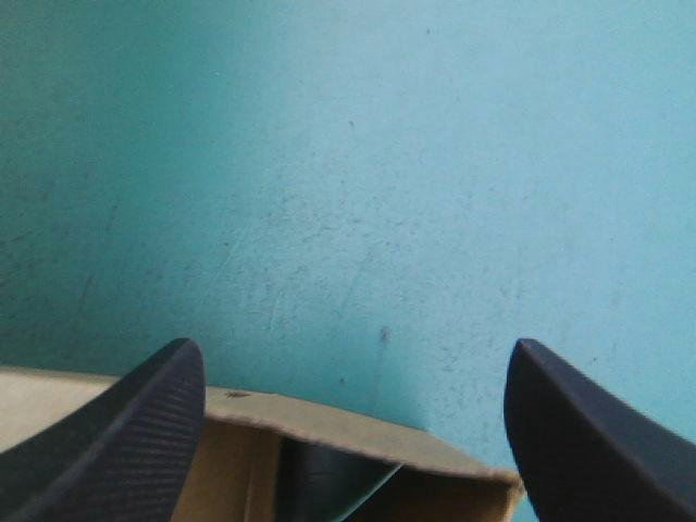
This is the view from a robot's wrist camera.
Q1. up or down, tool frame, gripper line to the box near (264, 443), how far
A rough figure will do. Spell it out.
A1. Down six inches.

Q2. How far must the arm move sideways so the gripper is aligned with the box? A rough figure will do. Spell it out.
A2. Left two inches.

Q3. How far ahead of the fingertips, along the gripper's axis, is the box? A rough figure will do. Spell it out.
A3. Six inches.

